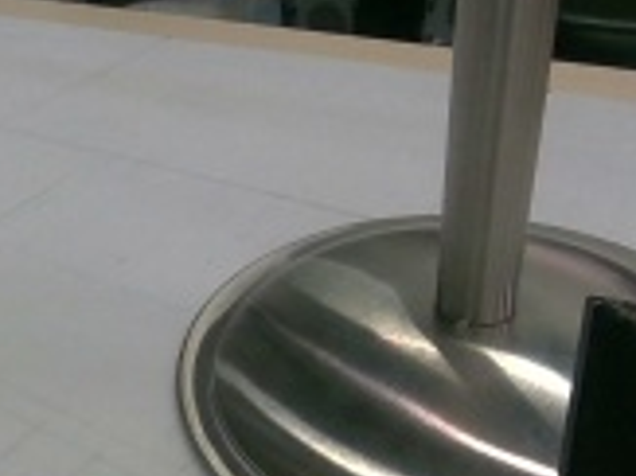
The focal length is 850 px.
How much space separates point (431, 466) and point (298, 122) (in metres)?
0.20

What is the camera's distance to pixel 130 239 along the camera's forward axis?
28.3 centimetres

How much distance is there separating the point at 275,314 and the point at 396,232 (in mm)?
56

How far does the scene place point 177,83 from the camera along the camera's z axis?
0.41 m

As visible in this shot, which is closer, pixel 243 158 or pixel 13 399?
pixel 13 399

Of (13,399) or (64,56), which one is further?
(64,56)

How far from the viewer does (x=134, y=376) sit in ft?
0.72

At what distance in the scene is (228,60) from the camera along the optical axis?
1.410 feet

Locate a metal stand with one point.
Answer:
[419, 415]

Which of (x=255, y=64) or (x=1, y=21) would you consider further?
(x=1, y=21)

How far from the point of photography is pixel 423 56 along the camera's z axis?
423 millimetres

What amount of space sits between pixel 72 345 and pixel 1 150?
15.0 centimetres

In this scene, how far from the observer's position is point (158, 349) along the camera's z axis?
231mm

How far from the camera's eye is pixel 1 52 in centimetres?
46.1

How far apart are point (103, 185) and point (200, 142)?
0.05 metres

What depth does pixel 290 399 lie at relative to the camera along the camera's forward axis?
0.21 meters

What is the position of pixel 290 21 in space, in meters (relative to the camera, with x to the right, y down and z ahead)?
(-0.066, -0.449, 1.834)

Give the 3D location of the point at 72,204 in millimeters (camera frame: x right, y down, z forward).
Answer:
(-90, -13, 303)
